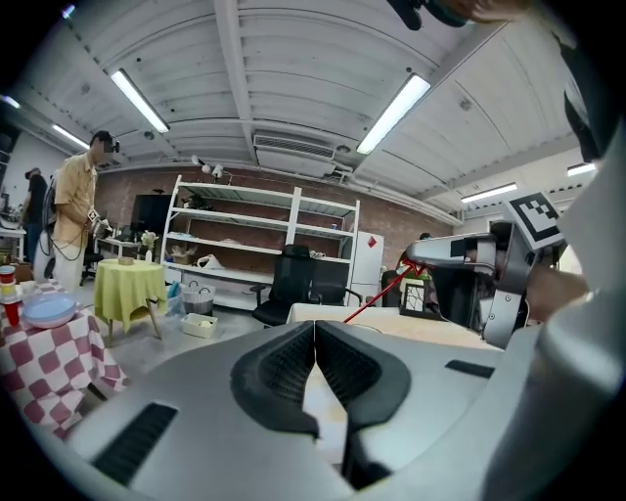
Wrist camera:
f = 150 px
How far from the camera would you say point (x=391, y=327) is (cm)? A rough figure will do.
Somewhere near 49 centimetres.
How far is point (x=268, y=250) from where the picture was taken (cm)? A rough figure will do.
About 202 centimetres.
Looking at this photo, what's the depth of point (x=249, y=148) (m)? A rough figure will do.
Approximately 2.13 metres.
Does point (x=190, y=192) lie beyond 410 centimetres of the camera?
No.
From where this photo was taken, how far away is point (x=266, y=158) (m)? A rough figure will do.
About 2.25 metres from the camera.
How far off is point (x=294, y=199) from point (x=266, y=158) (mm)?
I get 1021 millimetres.
